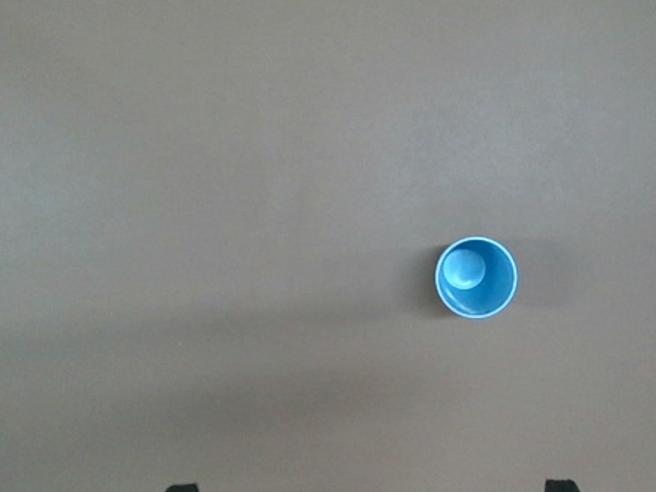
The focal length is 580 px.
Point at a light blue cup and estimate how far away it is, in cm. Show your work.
Pixel: (476, 273)
Opposite edges: (436, 278), (517, 278)
Apparent size = 517 − 436 = 81 px
True size ≈ 9.1 cm
Depth = focal length × true size ÷ apparent size = 580 × 9.1 ÷ 81 = 65.2 cm
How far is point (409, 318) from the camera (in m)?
0.667
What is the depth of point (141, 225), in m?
0.651
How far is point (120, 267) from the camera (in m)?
0.657
